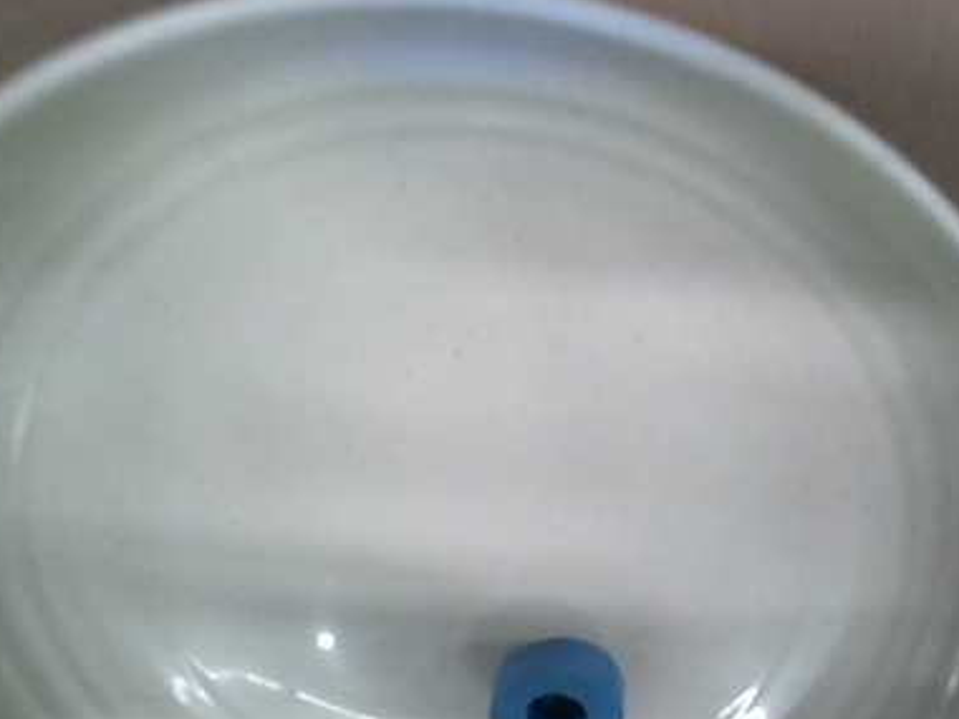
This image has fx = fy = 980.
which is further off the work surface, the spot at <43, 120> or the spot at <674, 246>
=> The spot at <43, 120>
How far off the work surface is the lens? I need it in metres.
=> 0.147m
